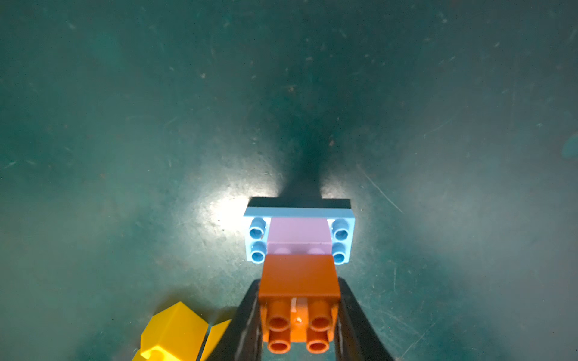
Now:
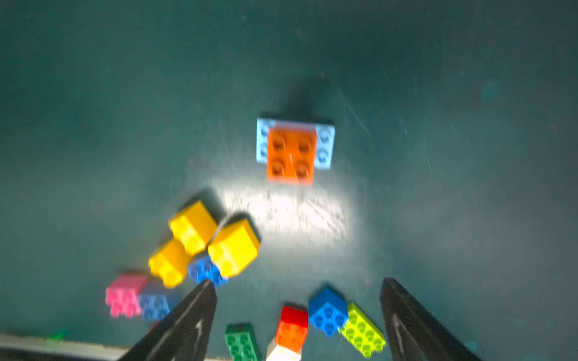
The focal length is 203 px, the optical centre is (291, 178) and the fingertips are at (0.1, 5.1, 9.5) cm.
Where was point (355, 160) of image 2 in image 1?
[381, 243]
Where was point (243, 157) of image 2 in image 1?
[228, 251]
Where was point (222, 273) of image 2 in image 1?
out of view
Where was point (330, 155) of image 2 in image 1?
[348, 249]
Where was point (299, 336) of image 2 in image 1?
out of view
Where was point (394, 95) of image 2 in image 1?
[437, 163]
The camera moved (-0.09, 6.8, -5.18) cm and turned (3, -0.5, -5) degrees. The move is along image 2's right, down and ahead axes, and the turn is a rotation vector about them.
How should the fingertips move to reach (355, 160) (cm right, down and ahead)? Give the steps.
Same point in image 1: (381, 243)
Lens distortion: small
With the camera's turn undone = (381, 243) rotated by (-3, 0.5, 5) degrees = (378, 263)
Disparity in y = 263 − 160 = 103 px
Pixels from centre = 263 − 178 = 85 px
Depth = (focal length × move down − pixels from centre × move ahead) / disparity = (203 × 6.8 − 85 × (-5.18)) / 103 = (1380.4 − (-440.3)) / 103 = 1820.7 / 103 = 17.7 cm
Right of the camera ≈ 5.6 cm
Down from the camera ≈ -1.4 cm
From the fingertips = (right, down, depth) − fingertips = (5.6, -1.4, 17.7) − (0.1, 5.1, 9.5) = (5.5, -6.5, 8.2) cm
Would the fingertips close on that exact spot? no
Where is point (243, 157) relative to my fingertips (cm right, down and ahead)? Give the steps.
Same point in image 1: (228, 251)
Lens distortion: small
With the camera's turn undone = (228, 251) rotated by (-3, 0.5, 5) degrees = (222, 257)
Disparity in y = 257 − 157 = 100 px
Pixels from centre = 257 − 178 = 79 px
Depth = (focal length × move down − pixels from centre × move ahead) / disparity = (203 × 6.8 − 79 × (-5.18)) / 100 = (1380.4 − (-409.22)) / 100 = 1789.62 / 100 = 17.9 cm
Right of the camera ≈ -4.2 cm
Down from the camera ≈ -1.7 cm
From the fingertips = (right, down, depth) − fingertips = (-4.2, -1.7, 17.9) − (0.1, 5.1, 9.5) = (-4.3, -6.8, 8.4) cm
Would the fingertips close on that exact spot? no
